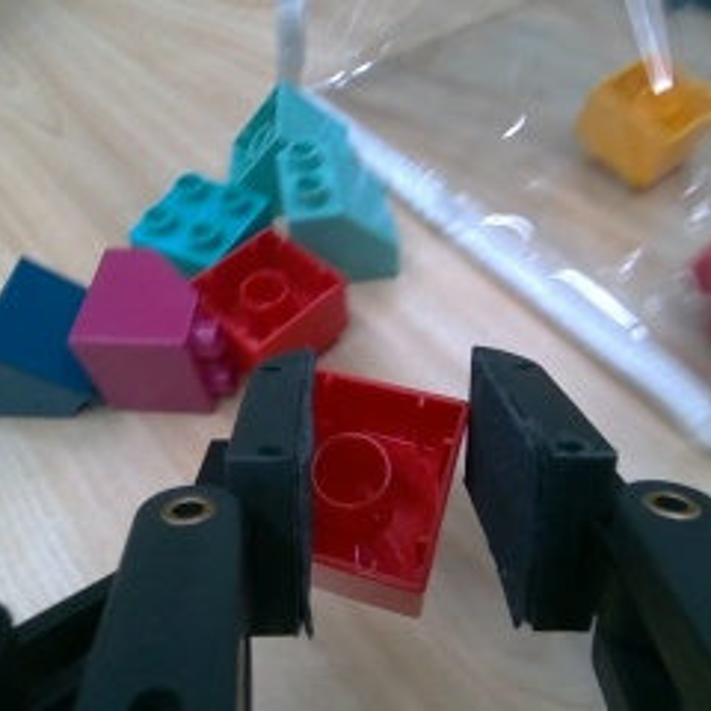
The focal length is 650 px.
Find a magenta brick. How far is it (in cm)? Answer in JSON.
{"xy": [146, 336], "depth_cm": 15.0}
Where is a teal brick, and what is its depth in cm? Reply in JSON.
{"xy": [208, 214], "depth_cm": 19.3}
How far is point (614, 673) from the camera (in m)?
0.071
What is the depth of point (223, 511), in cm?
6.8
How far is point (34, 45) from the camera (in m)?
0.301
